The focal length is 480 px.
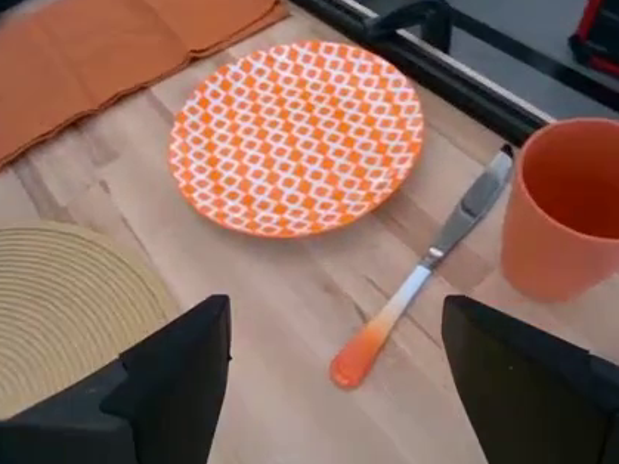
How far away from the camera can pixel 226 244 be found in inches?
14.67

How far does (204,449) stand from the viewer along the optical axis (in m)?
0.09

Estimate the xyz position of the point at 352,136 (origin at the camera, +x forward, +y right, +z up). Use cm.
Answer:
(40.3, 3.5, 8.0)

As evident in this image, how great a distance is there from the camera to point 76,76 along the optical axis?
500mm

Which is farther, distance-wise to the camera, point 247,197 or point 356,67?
point 356,67

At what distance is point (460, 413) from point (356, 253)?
0.416 ft

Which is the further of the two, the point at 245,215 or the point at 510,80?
the point at 510,80

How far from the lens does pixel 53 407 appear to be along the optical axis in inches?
2.29

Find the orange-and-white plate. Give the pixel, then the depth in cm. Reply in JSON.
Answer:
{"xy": [297, 135], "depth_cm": 41.3}

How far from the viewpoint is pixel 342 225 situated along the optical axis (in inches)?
13.63

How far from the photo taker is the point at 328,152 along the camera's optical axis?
1.304ft

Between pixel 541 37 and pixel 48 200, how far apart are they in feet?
5.33

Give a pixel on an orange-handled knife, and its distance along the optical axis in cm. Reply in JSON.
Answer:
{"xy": [414, 284], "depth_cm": 33.2}

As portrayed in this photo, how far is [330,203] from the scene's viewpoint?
1.213 ft

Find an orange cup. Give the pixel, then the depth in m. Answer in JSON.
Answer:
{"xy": [593, 206], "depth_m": 0.293}

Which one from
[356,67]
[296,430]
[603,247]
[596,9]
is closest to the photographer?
[603,247]

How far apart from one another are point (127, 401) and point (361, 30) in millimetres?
461

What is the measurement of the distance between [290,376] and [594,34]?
1518 mm

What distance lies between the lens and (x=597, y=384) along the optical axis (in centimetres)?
6.6

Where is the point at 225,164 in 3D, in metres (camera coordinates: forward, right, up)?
(0.404, -0.071, 0.057)
